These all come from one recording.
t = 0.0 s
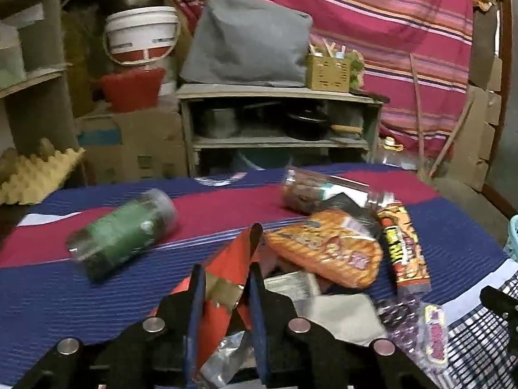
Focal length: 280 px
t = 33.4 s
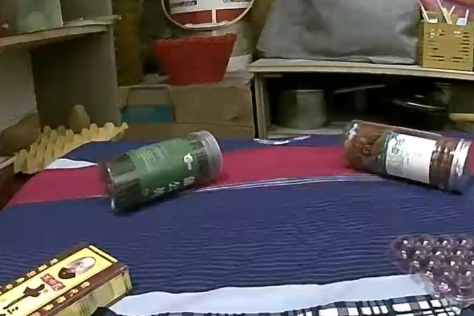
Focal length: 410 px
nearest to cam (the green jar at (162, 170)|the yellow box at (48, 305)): The yellow box
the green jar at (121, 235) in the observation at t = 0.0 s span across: 5.8 cm
